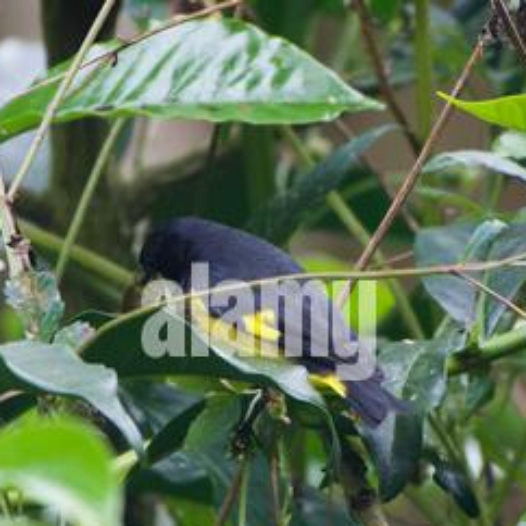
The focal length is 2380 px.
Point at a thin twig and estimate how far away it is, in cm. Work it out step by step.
Pixel: (414, 172)
Endpoints: (340, 305), (483, 38)
Span in pixels = √((483 − 340)² + (305 − 38)²) = 303 px
Actual span ≈ 11.3 cm
Distance = focal length × actual span / span in pixels = 2380 × 11.3 / 303 = 88.8 cm
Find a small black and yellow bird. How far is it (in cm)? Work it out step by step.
Pixel: (270, 307)
Endpoints: (159, 227), (403, 407)
Span in pixels = √((403 − 159)² + (407 − 227)²) = 303 px
Actual span ≈ 13.5 cm
Distance = focal length × actual span / span in pixels = 2380 × 13.5 / 303 = 106.0 cm
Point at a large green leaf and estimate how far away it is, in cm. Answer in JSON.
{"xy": [194, 81], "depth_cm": 94.4}
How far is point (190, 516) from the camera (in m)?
1.121
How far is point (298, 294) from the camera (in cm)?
106.0
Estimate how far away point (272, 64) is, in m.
0.941
